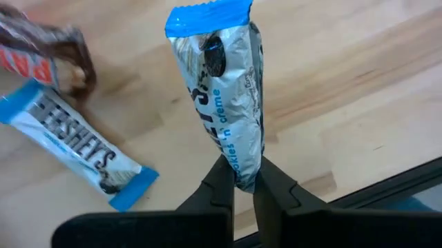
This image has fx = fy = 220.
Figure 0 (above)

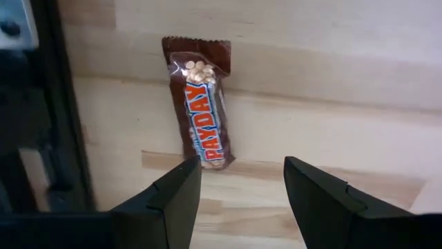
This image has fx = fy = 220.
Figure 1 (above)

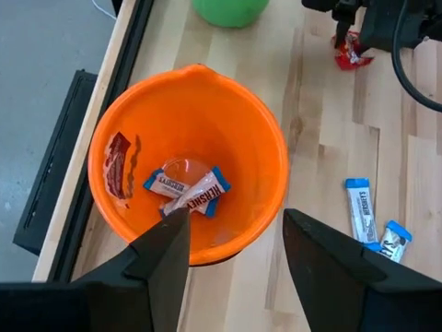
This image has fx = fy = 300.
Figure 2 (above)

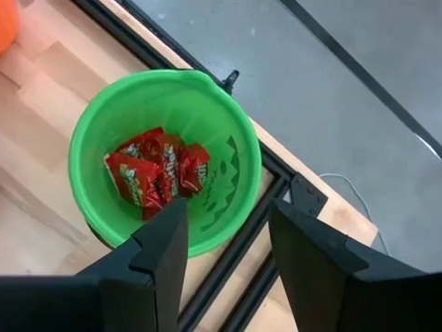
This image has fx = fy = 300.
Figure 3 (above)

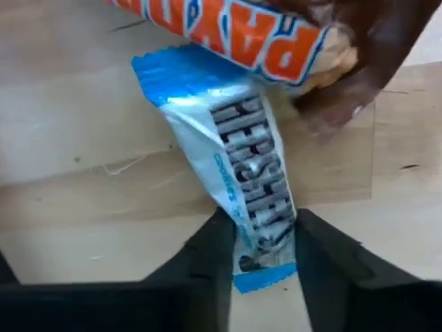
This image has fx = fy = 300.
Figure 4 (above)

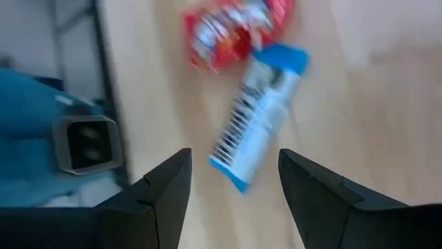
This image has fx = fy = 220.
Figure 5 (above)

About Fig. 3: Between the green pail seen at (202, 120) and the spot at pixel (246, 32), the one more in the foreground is the green pail seen at (202, 120).
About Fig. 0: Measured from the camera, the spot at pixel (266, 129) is 0.143 metres away.
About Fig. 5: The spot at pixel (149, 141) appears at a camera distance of 0.193 metres.
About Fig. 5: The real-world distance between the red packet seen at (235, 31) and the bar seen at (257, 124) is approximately 0.057 metres.
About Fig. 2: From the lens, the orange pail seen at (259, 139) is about 0.286 metres away.
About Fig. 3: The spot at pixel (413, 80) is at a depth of 1.671 metres.
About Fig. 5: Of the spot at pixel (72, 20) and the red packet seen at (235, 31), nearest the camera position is the red packet seen at (235, 31).
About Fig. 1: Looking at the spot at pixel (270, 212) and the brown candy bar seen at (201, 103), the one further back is the spot at pixel (270, 212).
